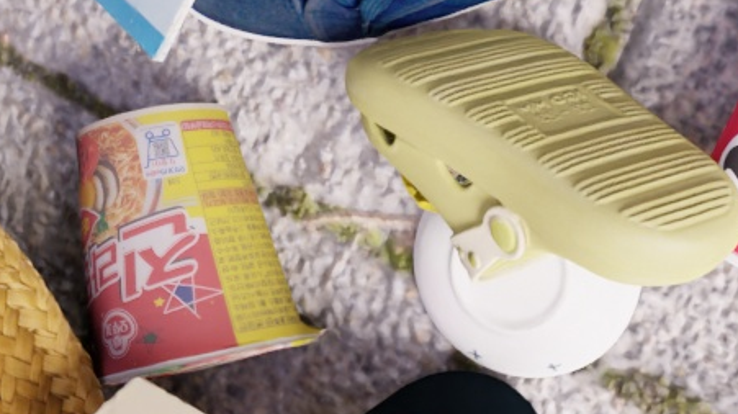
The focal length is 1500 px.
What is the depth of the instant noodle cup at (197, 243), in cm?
66.1
